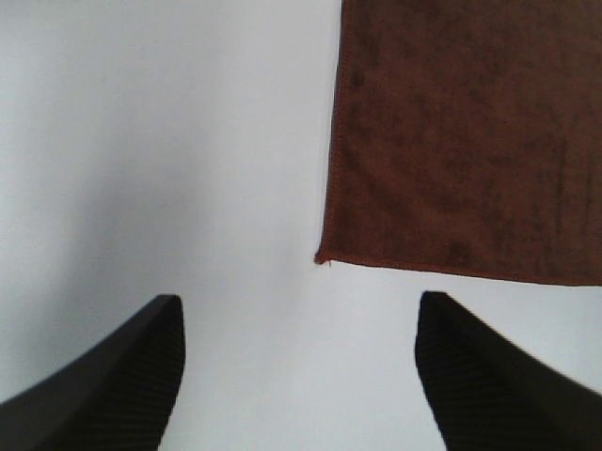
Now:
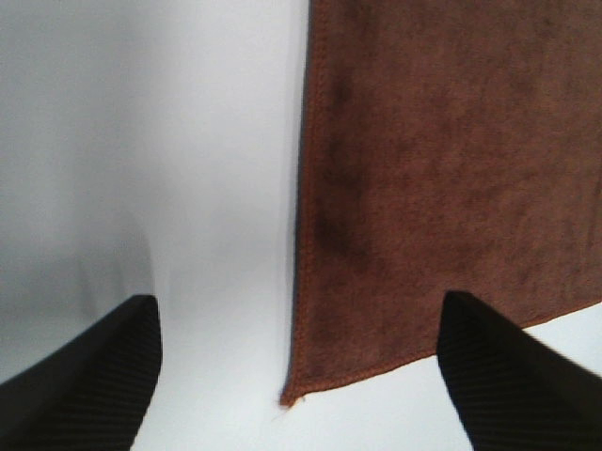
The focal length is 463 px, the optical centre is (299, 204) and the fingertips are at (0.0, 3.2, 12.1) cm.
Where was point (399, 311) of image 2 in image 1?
[396, 227]
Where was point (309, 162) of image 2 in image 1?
[339, 113]
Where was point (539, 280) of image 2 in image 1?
[512, 245]
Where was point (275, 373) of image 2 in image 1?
[312, 240]
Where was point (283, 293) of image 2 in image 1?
[320, 186]
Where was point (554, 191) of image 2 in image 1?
[517, 178]
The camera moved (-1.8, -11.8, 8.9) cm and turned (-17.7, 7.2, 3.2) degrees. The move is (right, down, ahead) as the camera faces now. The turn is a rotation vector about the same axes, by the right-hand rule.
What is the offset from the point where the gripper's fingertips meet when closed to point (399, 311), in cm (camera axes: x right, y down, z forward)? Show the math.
Same point in image 1: (396, 227)
Lens distortion: small
Corrected for the turn = (396, 227) rotated by (17.7, -7.2, -3.2) degrees = (335, 78)
Parallax in y = 78 − 311 = -233 px
Pixels from centre = 78 − 204 = -126 px
Depth = (focal length × move down − pixels from centre × move ahead) ÷ parallax = (463 × (-11.8) − (-126) × 8.9) ÷ (-233) = (-5463.4 − (-1121.4)) ÷ (-233) = -4342 ÷ (-233) = 18.6 cm
Right of the camera = (x − centre x) × depth ÷ focal length = (399 − 299) × 18.6 ÷ 463 = 4.0 cm
Down from the camera = (y − centre y) × depth ÷ focal length = (311 − 204) × 18.6 ÷ 463 = 4.3 cm
From the fingertips = (right, down, depth) − fingertips = (4.0, 4.3, 18.6) − (0.0, 3.2, 12.1) = (4.0, 1.1, 6.5) cm
Between the fingers? no
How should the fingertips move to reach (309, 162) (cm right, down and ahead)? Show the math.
Same point in image 1: (339, 113)
Lens distortion: small
Corrected for the turn = (339, 113) rotated by (17.7, -7.2, -3.2) degrees = (271, -51)
Parallax in y = -51 − 162 = -213 px
Pixels from centre = -51 − 204 = -255 px
Depth = (focal length × move down − pixels from centre × move ahead) ÷ parallax = (463 × (-11.8) − (-255) × 8.9) ÷ (-213) = (-5463.4 − (-2269.5)) ÷ (-213) = -3193.9 ÷ (-213) = 15.0 cm
Right of the camera = (x − centre x) × depth ÷ focal length = (309 − 299) × 15.0 ÷ 463 = 0.3 cm
Down from the camera = (y − centre y) × depth ÷ focal length = (162 − 204) × 15.0 ÷ 463 = -1.4 cm
From the fingertips = (right, down, depth) − fingertips = (0.3, -1.4, 15.0) − (0.0, 3.2, 12.1) = (0.3, -4.6, 2.9) cm
Between the fingers? no
